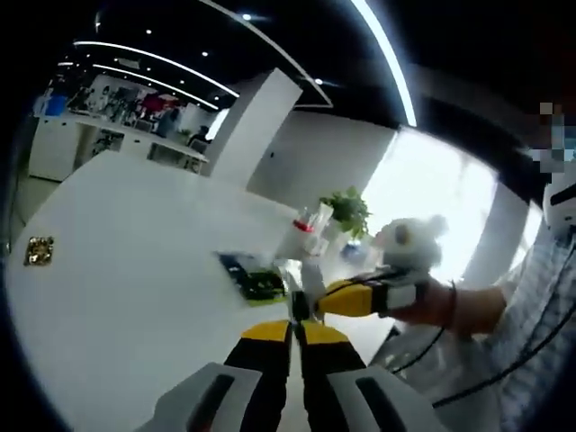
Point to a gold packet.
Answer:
[37, 251]

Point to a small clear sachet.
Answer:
(303, 286)

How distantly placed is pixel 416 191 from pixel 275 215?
197.6cm

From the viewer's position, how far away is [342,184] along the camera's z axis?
103.10 inches

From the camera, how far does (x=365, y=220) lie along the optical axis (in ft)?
3.951

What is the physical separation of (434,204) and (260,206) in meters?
2.095

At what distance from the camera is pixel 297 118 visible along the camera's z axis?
3.307 meters

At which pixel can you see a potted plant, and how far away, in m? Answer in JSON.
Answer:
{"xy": [346, 211], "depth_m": 1.163}

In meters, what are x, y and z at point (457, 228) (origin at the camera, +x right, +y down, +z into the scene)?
(1.927, -0.084, 1.694)

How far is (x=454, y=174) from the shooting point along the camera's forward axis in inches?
68.04

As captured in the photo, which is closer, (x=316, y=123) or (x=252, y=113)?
(x=252, y=113)

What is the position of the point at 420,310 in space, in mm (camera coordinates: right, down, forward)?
(163, 100, 199)

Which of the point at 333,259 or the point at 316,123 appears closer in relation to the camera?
the point at 333,259

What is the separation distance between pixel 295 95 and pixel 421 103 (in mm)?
1962

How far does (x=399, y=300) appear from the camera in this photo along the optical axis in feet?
0.504

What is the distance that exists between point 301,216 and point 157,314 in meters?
0.326

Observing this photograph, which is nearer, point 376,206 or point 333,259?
point 333,259

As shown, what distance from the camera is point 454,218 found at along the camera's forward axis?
5.649 feet

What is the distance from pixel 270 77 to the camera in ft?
6.938

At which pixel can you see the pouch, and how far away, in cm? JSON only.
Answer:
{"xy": [252, 279], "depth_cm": 35.2}

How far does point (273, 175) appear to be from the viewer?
3.414 meters

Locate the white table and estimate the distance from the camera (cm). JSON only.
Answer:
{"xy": [135, 270], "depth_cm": 19.7}
